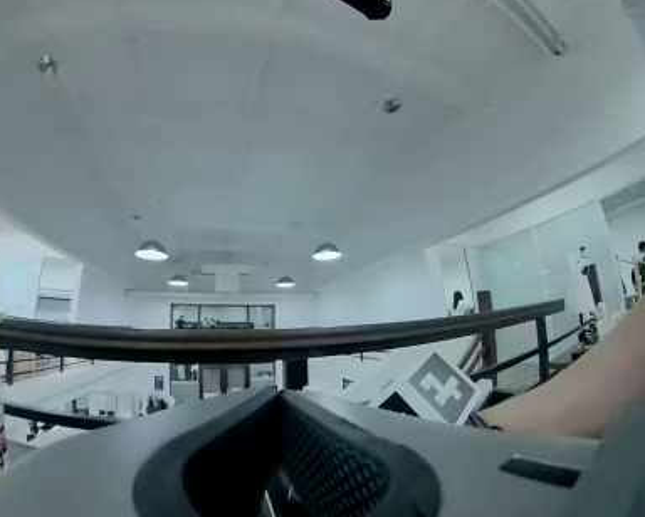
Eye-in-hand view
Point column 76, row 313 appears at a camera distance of 3512 mm.
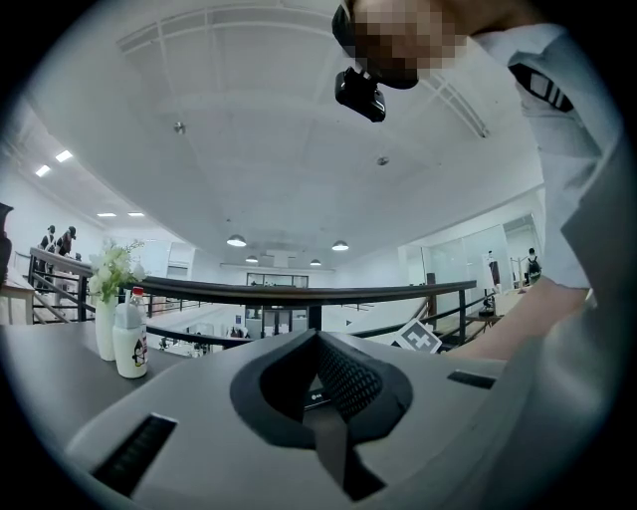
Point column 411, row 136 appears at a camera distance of 2079 mm.
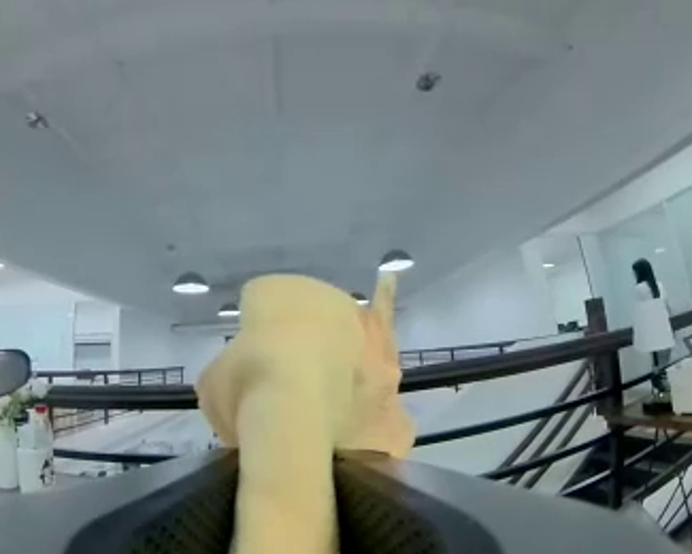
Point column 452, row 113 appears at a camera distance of 3476 mm.
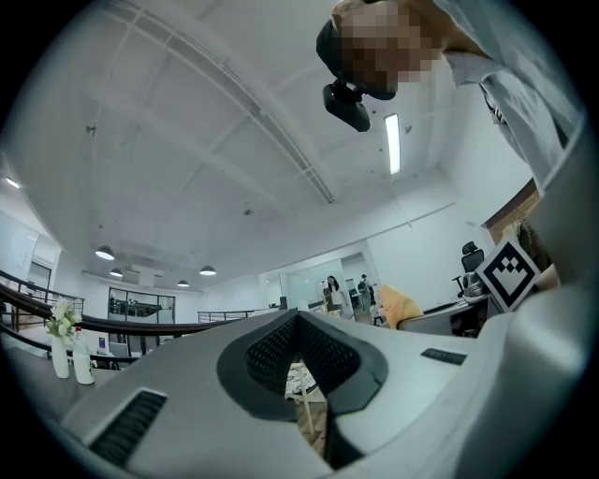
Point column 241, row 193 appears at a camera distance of 3110 mm.
